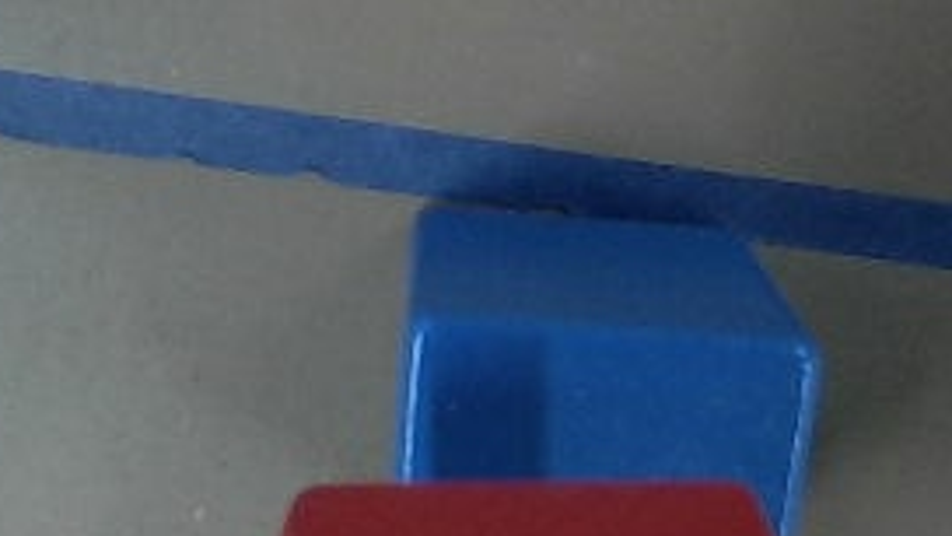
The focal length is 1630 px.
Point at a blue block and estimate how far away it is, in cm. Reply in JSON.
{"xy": [579, 348], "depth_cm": 19.2}
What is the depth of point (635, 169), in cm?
23.6
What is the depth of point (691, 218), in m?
0.24
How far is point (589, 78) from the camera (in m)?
0.23
